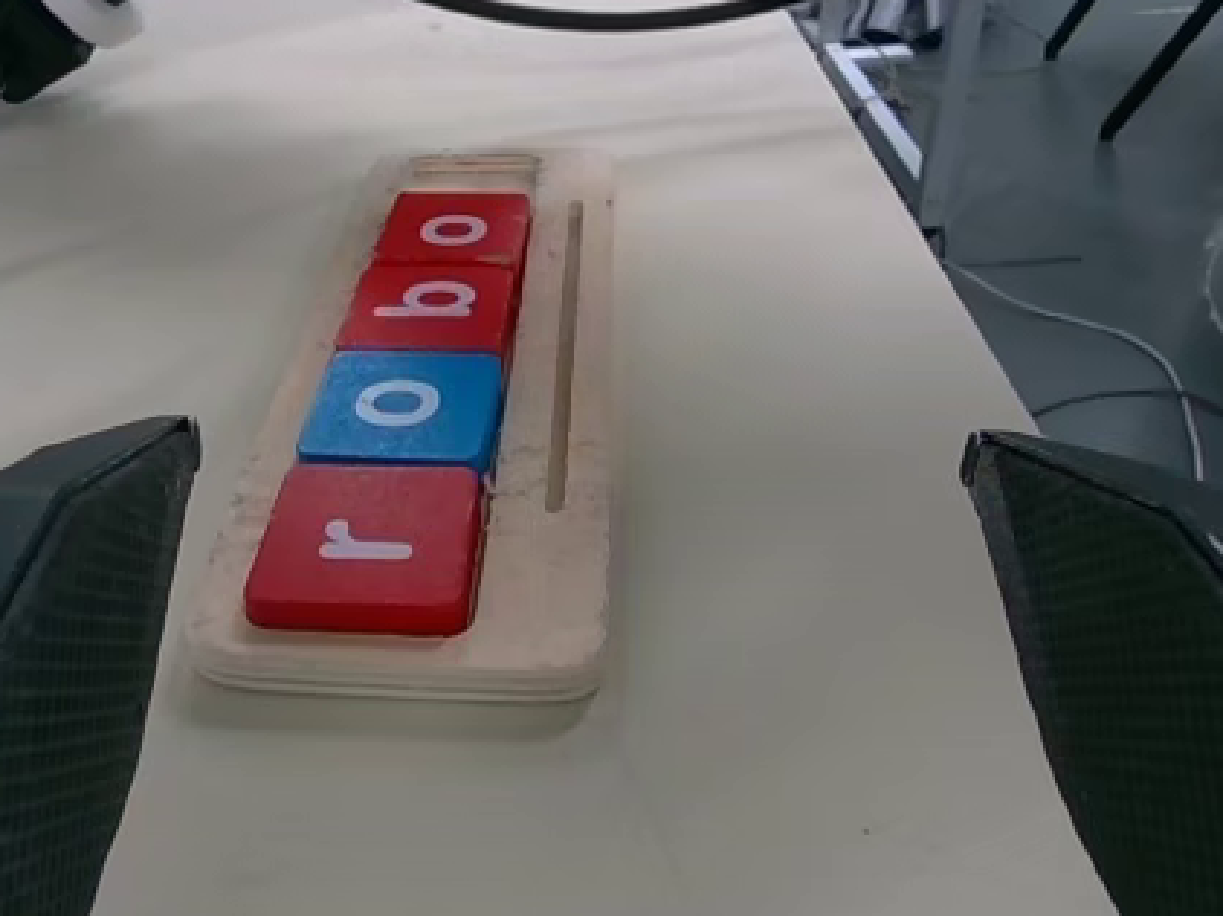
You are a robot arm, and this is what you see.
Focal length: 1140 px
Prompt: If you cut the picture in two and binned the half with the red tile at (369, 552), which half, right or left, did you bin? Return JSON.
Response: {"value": "left"}

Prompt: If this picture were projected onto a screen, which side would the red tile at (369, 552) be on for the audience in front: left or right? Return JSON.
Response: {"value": "left"}

